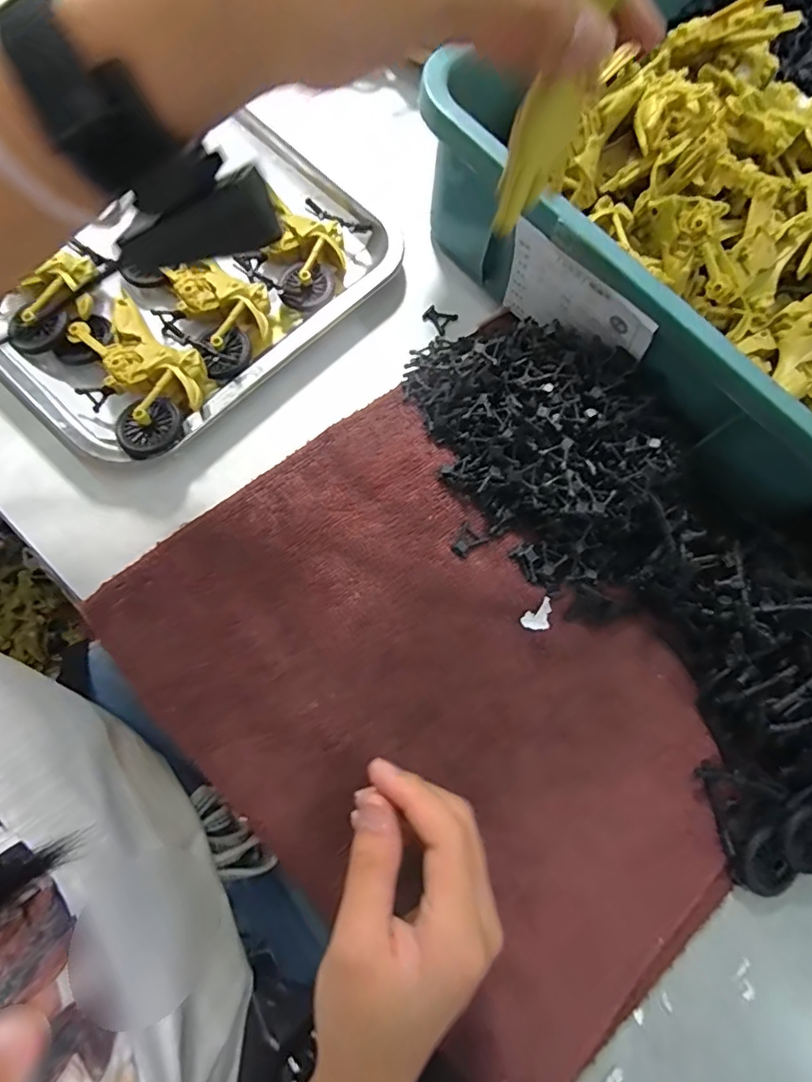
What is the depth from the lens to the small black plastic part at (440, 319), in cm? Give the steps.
Opposite edges: (423, 313), (446, 333)
Physical span parallel to the image plane ~ 2.2 cm
Span in pixels = sqrt((446 - 423)**2 + (333 - 313)**2) = 30 px
Focal length ~ 530 px
Distance from the camera = focal length * physical span / span in pixels = 530 * 2.2 / 30 = 38.9 cm
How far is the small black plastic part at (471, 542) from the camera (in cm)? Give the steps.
Opposite edges: (483, 529), (459, 558)
Physical span parallel to the image plane ~ 2.4 cm
Span in pixels = sqrt((483 - 459)**2 + (558 - 529)**2) = 38 px
Distance from the camera = focal length * physical span / span in pixels = 530 * 2.4 / 38 = 33.5 cm
